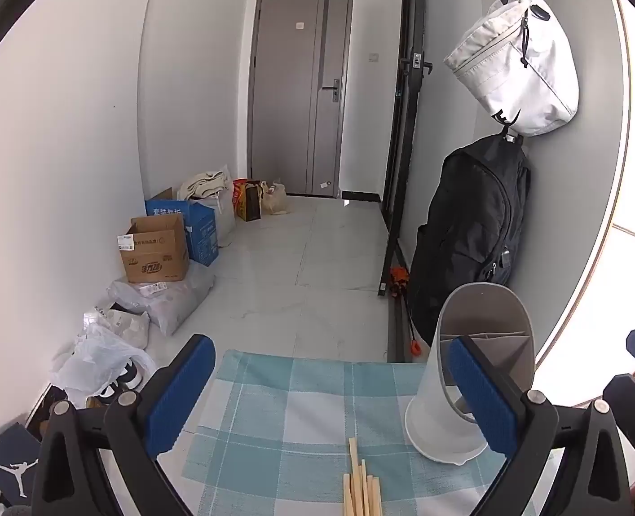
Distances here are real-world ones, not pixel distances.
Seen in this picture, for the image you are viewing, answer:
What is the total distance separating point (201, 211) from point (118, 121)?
621mm

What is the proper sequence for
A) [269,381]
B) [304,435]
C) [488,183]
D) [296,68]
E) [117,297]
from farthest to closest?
[296,68], [117,297], [488,183], [269,381], [304,435]

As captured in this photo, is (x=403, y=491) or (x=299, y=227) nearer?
(x=403, y=491)

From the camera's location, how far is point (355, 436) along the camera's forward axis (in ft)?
0.87

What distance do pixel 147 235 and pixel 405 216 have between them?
126.5cm

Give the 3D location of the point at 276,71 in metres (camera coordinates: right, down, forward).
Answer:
(-0.379, -1.635, 2.017)

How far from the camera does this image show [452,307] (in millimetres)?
235

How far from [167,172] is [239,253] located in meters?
0.62

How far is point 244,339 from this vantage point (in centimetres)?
94.7

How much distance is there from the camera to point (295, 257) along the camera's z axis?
1493 mm

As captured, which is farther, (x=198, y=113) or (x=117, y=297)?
(x=198, y=113)

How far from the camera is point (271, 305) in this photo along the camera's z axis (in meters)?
1.13

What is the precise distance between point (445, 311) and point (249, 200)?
5.917 ft

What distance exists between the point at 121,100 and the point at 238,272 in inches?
39.04

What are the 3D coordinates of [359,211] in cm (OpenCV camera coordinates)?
(34.6, -38.3, 223.0)

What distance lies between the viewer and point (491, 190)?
393 millimetres

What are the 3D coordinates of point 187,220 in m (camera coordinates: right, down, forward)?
(-0.587, -0.170, 1.140)

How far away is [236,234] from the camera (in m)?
1.72

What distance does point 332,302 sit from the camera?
1168 millimetres

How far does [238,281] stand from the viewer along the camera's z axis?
1.26m

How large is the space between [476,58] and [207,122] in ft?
5.90

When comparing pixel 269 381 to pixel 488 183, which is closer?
pixel 269 381

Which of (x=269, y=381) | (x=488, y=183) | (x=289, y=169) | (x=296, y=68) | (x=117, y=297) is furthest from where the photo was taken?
(x=289, y=169)
